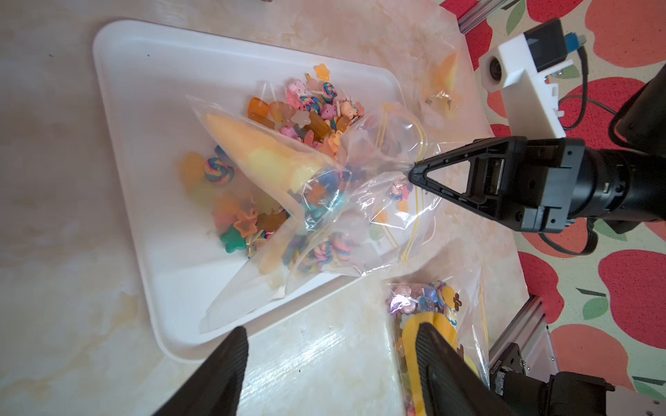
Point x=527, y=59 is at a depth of 174 mm.
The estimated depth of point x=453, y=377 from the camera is 69 mm.
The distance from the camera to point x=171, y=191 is 198 mm.
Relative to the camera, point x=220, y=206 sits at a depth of 215 mm.
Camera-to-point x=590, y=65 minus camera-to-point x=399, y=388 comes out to 191 mm.
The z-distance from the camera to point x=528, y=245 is 617 mm.
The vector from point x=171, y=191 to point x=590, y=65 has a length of 796 mm.
